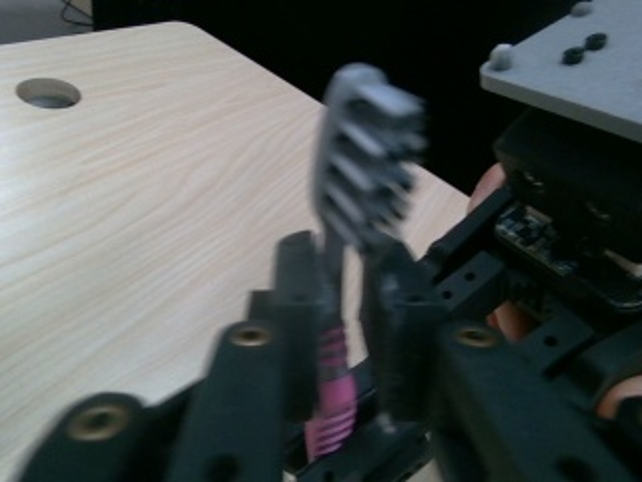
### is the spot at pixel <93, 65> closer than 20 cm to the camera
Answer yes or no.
no

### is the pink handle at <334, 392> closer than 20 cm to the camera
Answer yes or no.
yes

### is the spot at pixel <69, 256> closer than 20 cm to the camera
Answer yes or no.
no

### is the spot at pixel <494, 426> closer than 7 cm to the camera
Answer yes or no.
yes

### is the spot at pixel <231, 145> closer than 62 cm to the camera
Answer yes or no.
yes

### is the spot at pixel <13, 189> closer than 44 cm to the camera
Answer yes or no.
yes

